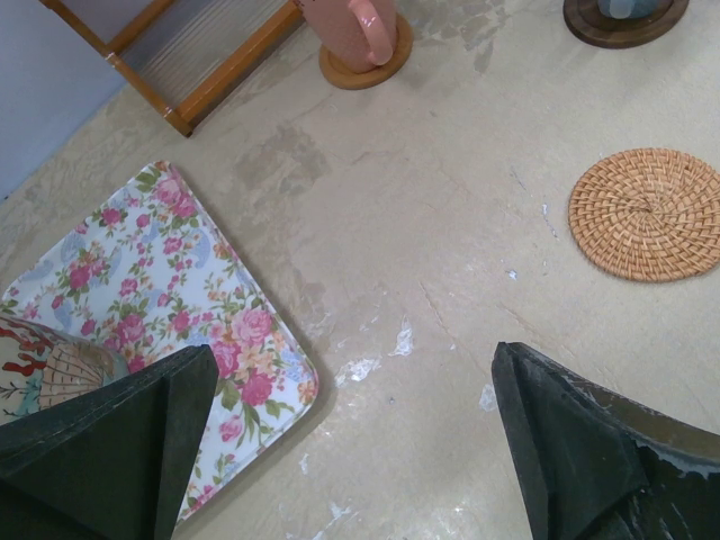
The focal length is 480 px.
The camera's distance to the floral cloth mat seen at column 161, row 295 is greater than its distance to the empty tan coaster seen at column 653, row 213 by 0.115 m.
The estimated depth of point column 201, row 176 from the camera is 0.461 m.
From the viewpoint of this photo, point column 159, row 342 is 0.402 m away.
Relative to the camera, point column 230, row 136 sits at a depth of 0.468 m.
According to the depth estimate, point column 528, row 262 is 0.326 m from the camera.
